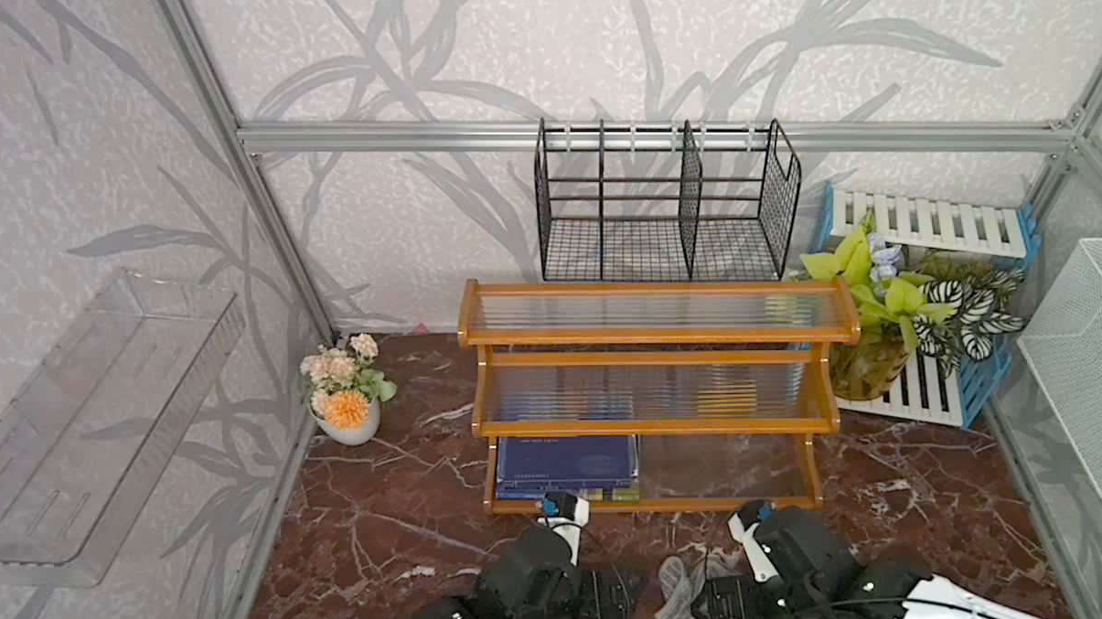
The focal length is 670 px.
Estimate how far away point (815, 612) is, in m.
0.68
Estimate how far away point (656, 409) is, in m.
1.12
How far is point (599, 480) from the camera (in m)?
0.98
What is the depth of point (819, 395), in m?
0.93
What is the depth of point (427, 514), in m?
1.00
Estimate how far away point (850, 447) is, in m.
1.08
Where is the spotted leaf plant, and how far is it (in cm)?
(981, 314), 89.9 cm
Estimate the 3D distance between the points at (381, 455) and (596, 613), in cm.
50.9
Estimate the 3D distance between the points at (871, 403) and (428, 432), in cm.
72.9
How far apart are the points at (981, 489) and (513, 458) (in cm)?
71.2
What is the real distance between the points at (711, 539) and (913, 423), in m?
0.41
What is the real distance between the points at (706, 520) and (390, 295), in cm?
68.8
